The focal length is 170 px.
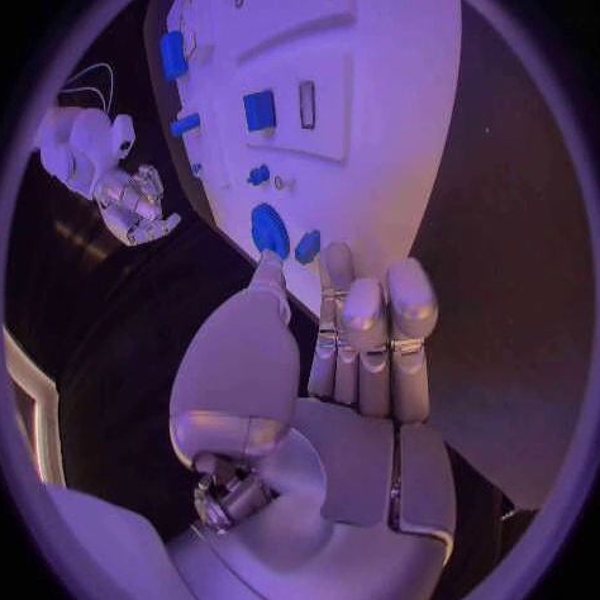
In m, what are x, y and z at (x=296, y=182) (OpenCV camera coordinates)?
(-0.003, -0.081, 0.137)

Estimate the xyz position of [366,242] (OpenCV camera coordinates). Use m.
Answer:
(0.050, -0.035, 0.125)

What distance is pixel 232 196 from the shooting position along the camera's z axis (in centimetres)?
22.0

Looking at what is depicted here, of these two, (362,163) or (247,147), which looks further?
(247,147)

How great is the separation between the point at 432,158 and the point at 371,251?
0.234ft

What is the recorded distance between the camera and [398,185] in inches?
3.27

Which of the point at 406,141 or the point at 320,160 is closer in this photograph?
the point at 406,141

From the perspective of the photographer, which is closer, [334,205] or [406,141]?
[406,141]

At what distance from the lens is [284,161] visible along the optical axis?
0.13m

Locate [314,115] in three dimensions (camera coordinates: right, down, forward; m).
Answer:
(0.008, -0.091, 0.084)

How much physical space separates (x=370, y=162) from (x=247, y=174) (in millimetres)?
140

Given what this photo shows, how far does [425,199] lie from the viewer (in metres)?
0.08

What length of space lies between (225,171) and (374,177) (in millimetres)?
190

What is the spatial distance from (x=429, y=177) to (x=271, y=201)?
149 mm

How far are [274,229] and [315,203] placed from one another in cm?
5.6

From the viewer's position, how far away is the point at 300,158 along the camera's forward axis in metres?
0.12

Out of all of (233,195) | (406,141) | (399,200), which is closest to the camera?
(406,141)

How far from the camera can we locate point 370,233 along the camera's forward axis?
11.8 centimetres

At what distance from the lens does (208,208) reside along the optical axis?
1.048 ft

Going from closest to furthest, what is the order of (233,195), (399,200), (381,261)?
(399,200) → (381,261) → (233,195)

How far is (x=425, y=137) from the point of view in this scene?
57mm

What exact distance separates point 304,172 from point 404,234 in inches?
3.33

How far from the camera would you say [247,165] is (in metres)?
0.16
